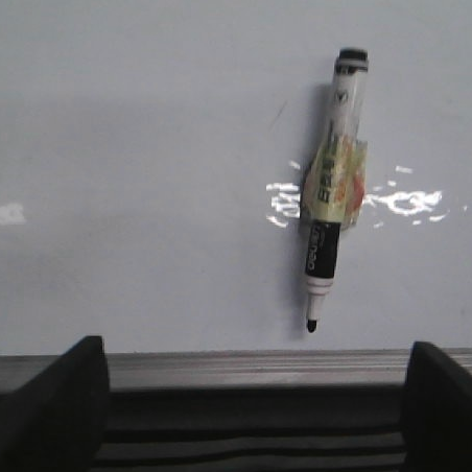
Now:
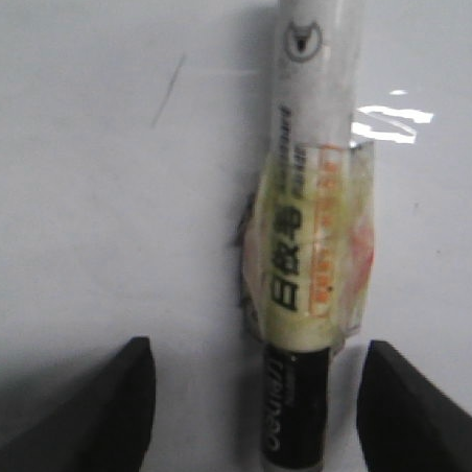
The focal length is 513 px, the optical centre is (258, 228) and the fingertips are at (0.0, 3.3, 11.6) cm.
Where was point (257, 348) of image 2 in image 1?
[307, 227]
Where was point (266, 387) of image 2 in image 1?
[311, 240]
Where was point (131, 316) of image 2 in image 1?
[247, 215]
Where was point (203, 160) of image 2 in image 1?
[289, 146]
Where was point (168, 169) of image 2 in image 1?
[273, 148]
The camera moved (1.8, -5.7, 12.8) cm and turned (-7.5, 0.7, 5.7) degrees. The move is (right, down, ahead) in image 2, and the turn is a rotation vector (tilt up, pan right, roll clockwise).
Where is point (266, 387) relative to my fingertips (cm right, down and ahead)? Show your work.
In image 1: (311, 240)
Lens distortion: small
Corrected for the turn = (311, 240) rotated by (7.5, -0.7, -5.7) degrees = (303, 168)
Parallax in y = 168 - 387 = -219 px
Pixels from centre = 168 - 228 = -60 px
Depth = (focal length * move down - pixels from centre * move ahead) / parallax = (513 * (-5.7) - (-60) * 12.8) / (-219) = (-2924.1 - (-768)) / (-219) = -2156.1 / (-219) = 9.8 cm
Right of the camera = (x - centre x) * depth / focal length = (266 - 258) * 9.8 / 513 = 0.2 cm
Down from the camera = (y - centre y) * depth / focal length = (387 - 228) * 9.8 / 513 = 3.0 cm
From the fingertips = (right, down, depth) - fingertips = (0.2, 3.0, 9.8) - (0.0, 3.3, 11.6) = (0.2, -0.3, -1.8) cm
Is that point where the fingertips would close? yes
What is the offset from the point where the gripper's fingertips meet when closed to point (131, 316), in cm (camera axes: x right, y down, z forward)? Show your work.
In image 1: (247, 215)
Lens distortion: small
Corrected for the turn = (247, 215) rotated by (7.5, -0.7, -5.7) degrees = (236, 149)
Parallax in y = 149 - 316 = -167 px
Pixels from centre = 149 - 228 = -79 px
Depth = (focal length * move down - pixels from centre * move ahead) / parallax = (513 * (-5.7) - (-79) * 12.8) / (-167) = (-2924.1 - (-1011.2)) / (-167) = -1912.9 / (-167) = 11.5 cm
Right of the camera = (x - centre x) * depth / focal length = (131 - 258) * 11.5 / 513 = -2.8 cm
Down from the camera = (y - centre y) * depth / focal length = (316 - 228) * 11.5 / 513 = 2.0 cm
From the fingertips = (right, down, depth) - fingertips = (-2.8, 2.0, 11.5) - (0.0, 3.3, 11.6) = (-2.8, -1.3, -0.1) cm
Is that point where the fingertips would close? maybe
